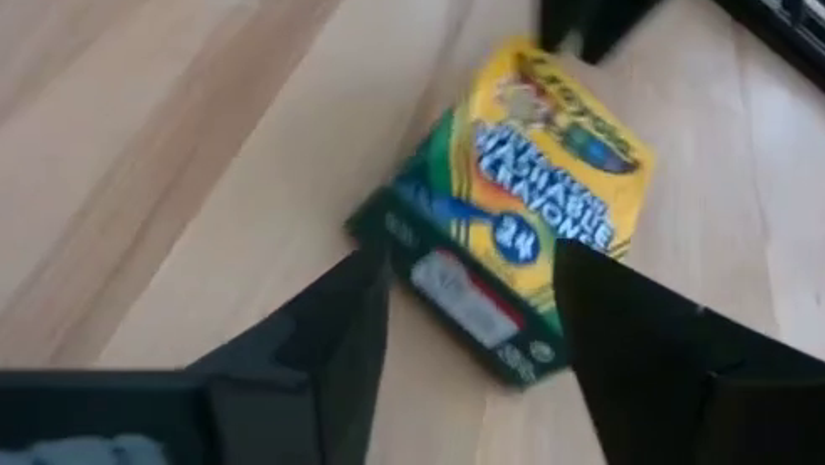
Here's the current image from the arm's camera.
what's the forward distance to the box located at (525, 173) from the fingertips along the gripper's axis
5.1 cm
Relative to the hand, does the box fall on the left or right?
Right
